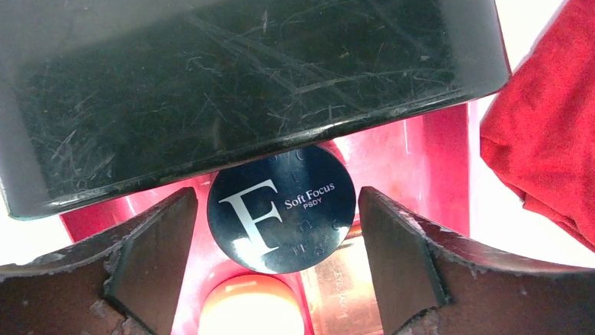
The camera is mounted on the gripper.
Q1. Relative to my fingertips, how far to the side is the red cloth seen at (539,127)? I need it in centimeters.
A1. right 22.2 cm

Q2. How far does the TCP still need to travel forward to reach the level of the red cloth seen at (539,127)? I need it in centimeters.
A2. about 11.1 cm

